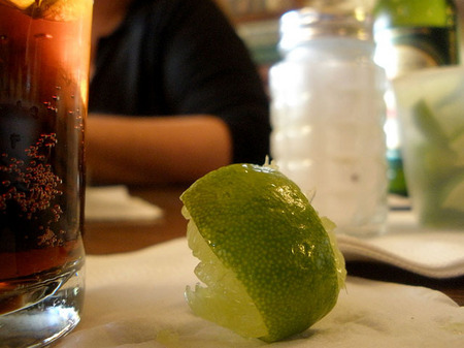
**Question:** Depth of the lime half @ (259, 253) from the viewer? Measure in m. Round it.
**Answer:** approximately 0.19m

**Question:** Depth of the glass sugar dispenser @ (331, 116) from the viewer? Measure in m. Round it.
**Answer:** approximately 0.29m

**Question:** Depth of point (400, 266) from the viewer? Measure in m. Round it.
**Answer:** approximately 0.23m

**Question:** Depth of point (282, 207) from the viewer? Measure in m. Round it.
**Answer:** approximately 0.20m

